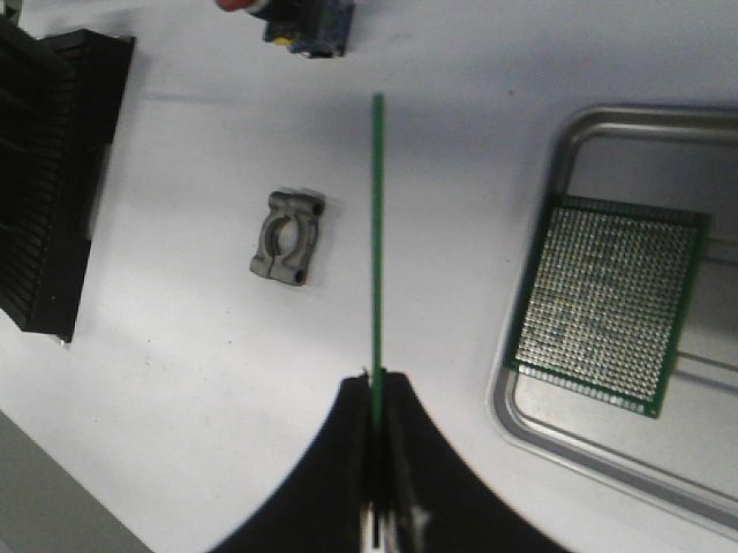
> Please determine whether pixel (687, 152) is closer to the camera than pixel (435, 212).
yes
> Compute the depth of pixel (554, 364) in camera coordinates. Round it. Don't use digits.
twenty-four centimetres
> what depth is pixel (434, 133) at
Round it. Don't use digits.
twenty-nine centimetres
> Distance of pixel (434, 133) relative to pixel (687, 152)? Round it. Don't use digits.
twelve centimetres
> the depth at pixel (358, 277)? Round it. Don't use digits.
thirty-one centimetres
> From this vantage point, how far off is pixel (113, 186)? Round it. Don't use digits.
forty-eight centimetres
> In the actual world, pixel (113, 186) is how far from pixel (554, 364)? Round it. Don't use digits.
thirty-nine centimetres
